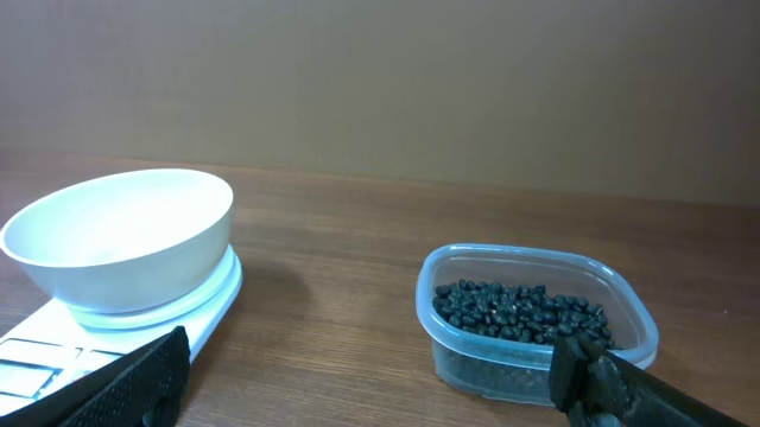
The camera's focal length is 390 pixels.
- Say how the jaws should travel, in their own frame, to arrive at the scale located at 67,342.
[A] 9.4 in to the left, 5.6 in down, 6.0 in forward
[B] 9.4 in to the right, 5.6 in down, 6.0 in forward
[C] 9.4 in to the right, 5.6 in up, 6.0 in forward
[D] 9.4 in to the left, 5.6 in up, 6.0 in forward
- [A] 9.4 in to the left, 5.6 in down, 6.0 in forward
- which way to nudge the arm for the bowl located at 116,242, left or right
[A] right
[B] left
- [B] left
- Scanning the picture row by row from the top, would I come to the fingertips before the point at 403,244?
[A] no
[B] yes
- [A] no
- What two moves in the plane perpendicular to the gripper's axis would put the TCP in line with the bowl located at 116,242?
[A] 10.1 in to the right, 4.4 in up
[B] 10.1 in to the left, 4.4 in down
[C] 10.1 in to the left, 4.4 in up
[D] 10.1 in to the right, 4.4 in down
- [B] 10.1 in to the left, 4.4 in down
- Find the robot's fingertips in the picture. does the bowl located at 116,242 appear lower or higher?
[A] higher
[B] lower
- [A] higher
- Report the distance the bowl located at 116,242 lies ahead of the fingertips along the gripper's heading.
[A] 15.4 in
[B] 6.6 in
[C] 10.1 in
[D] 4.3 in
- [C] 10.1 in
